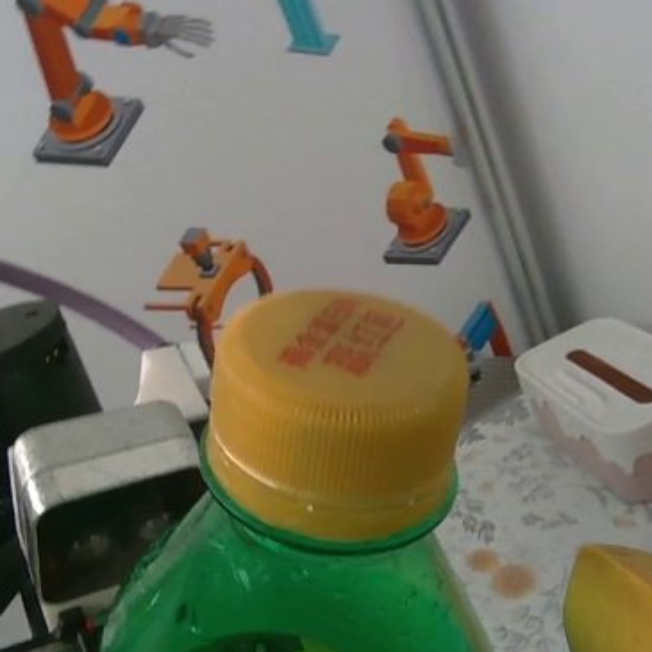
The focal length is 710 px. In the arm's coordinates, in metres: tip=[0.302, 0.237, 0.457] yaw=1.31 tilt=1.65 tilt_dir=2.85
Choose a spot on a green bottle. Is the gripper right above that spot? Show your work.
Green bottle: pixel (300, 622)
Spot straight below the gripper: (252, 581)
Gap right in the image ≈ 0.006 m
Gap up in the image ≈ -0.011 m
Image right, in the arm's axes = (cos(yaw), sin(yaw)) = (cos(1.31), sin(1.31)) = (0.258, 0.966)
Image up, in the arm's axes = (-sin(yaw), cos(yaw)) = (-0.966, 0.258)
Move = gap right · image right + gap up · image up = 0.006 · (0.258, 0.966) + (-0.011) · (-0.966, 0.258) = (0.012, 0.003) m
Target = tip + move = (0.302, 0.237) + (0.012, 0.003) = (0.314, 0.240) m
Distance to move = √(0.012² + 0.003²) = 0.012 m
Lined up (within 0.02 m)? 0.012 < 0.02, so yes
